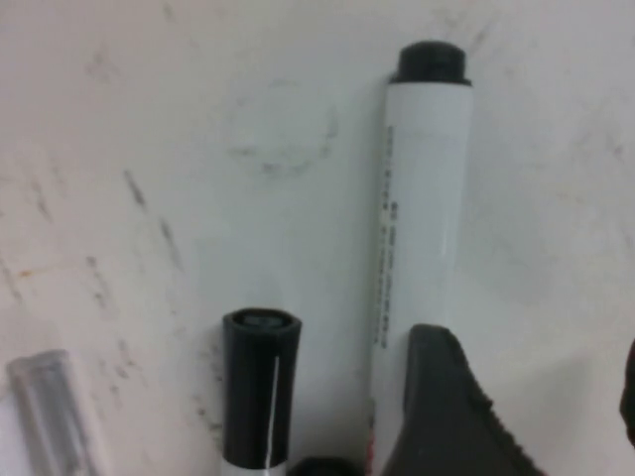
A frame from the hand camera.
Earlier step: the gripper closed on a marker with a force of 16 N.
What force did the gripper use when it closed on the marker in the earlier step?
The gripper used a force of 16 N.
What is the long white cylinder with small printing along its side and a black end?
A marker pen
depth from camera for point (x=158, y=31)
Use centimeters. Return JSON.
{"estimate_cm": 12.0}
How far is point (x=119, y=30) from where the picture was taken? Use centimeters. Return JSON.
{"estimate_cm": 12.0}
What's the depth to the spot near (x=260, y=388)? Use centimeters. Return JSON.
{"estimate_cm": 12.4}
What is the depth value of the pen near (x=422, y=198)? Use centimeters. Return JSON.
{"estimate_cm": 11.9}
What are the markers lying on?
A scuffed white surface
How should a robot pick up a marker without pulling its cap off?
Grip it gently around the middle of its barrel rather than by the cap.
